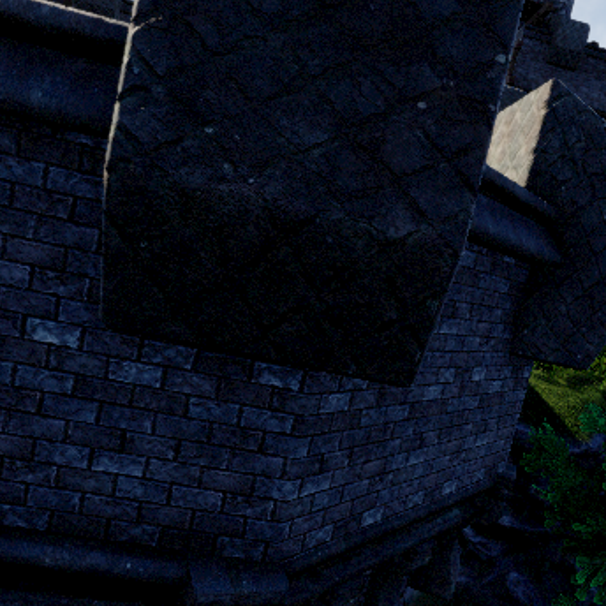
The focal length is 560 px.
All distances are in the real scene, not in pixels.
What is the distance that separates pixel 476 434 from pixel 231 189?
3.39 meters

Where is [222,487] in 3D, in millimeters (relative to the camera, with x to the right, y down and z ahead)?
(-408, 974, 2987)

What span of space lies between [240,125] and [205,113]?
0.42 feet

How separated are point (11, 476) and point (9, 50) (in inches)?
79.2

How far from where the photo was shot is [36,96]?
8.51 ft

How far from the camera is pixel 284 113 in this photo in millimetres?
2106

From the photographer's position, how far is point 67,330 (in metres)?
2.88

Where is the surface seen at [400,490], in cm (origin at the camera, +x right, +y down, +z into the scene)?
(70, 133, 388)

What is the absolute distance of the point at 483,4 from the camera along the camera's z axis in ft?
6.80

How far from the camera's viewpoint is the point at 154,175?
83.7 inches

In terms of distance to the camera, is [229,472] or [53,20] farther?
[229,472]

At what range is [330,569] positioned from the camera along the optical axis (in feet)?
12.3

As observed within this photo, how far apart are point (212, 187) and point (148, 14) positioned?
615 millimetres

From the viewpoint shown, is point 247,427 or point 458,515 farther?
point 458,515

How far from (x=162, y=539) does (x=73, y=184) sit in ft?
6.06

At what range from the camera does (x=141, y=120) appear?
210 cm

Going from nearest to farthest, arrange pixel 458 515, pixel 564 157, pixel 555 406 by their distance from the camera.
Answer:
pixel 564 157, pixel 458 515, pixel 555 406

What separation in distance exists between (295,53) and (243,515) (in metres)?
2.25

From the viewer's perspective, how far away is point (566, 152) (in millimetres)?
4516

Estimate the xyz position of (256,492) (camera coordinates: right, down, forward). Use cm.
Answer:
(-24, 101, 299)

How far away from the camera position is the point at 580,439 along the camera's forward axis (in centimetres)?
1203

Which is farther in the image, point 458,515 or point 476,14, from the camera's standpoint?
point 458,515

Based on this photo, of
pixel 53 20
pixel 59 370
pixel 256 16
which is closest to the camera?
pixel 256 16
